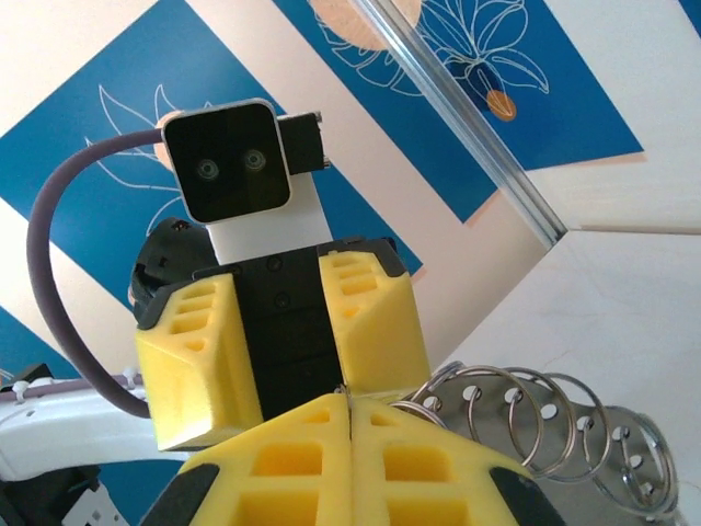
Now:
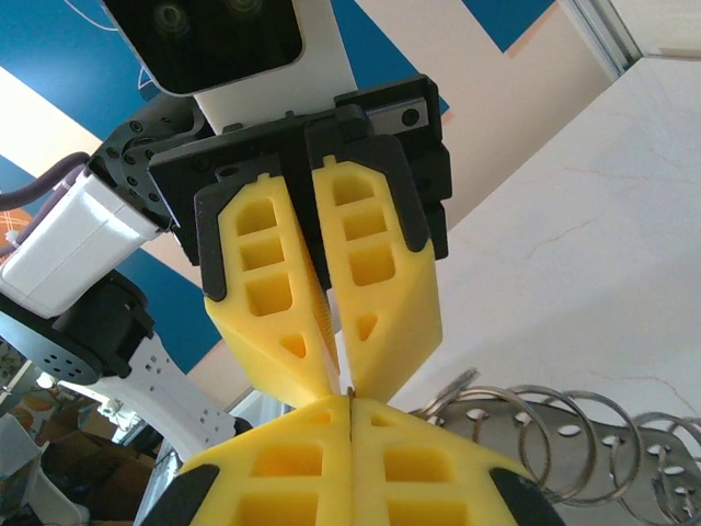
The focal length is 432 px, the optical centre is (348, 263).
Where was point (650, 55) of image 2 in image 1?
[573, 230]
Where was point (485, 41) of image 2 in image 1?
[449, 214]
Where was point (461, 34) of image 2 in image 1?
[430, 208]
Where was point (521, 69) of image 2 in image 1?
[478, 237]
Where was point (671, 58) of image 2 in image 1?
[591, 231]
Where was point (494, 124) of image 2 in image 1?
[460, 280]
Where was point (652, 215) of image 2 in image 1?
[619, 341]
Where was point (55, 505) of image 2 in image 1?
out of view
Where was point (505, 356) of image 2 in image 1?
hidden
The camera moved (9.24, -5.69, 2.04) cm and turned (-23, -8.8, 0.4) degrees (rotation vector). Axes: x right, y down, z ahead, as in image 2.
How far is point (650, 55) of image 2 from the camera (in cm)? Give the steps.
Match in image 1: (573, 230)
Lens distortion: small
With the camera's turn undone = (573, 230) rotated by (23, 8.8, -0.4) degrees = (704, 22)
Shift in x = 704 - 650 = 54 px
Pixels from centre = 704 - 348 = 356 px
Depth = (focal length · move right - pixels from centre · move ahead) / shift = (432 · 9.24 - 356 · 2.04) / 54 = (3991.68 - 726.24) / 54 = 3265.44 / 54 = 60.5 cm
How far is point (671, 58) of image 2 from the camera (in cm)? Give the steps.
Match in image 1: (591, 231)
Lens distortion: small
With the camera's turn undone = (591, 231) rotated by (23, 8.8, -0.4) degrees = (728, 22)
Shift in x = 728 - 671 = 57 px
Pixels from centre = 728 - 348 = 380 px
Depth = (focal length · move right - pixels from centre · move ahead) / shift = (432 · 9.24 - 380 · 2.04) / 57 = (3991.68 - 775.2) / 57 = 3216.48 / 57 = 56.4 cm
